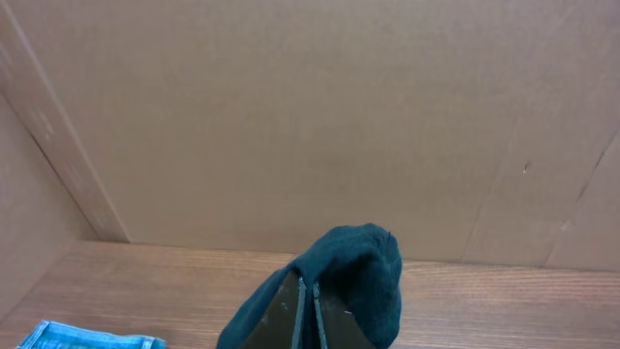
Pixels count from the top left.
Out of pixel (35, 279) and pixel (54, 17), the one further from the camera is pixel (35, 279).
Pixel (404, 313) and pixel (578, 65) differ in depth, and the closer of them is pixel (578, 65).
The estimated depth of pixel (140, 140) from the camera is 51 centimeters.
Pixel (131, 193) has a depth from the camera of 58 centimeters.
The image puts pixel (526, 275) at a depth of 56 centimeters.
